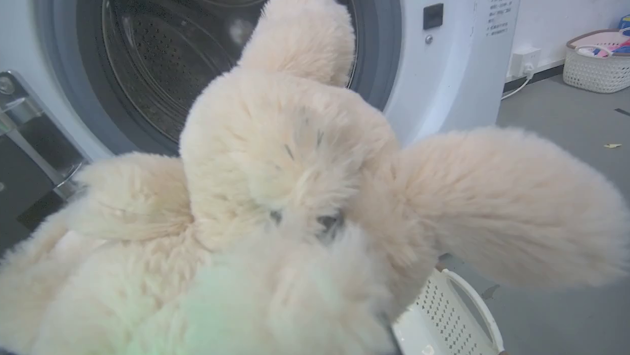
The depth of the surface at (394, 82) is 291 millimetres.
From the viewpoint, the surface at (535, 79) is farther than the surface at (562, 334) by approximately 604 millimetres.
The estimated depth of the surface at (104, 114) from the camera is 234 millimetres.
